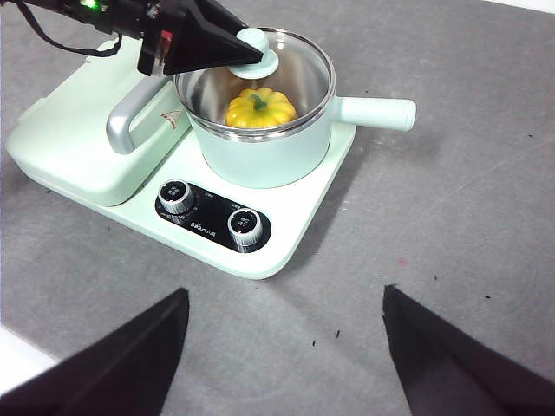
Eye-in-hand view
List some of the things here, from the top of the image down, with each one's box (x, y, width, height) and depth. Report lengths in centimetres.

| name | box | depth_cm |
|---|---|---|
| light green cooking pot | [173, 28, 242, 160] | 38.6 |
| yellow pumpkin | [225, 87, 72, 41] | 42.2 |

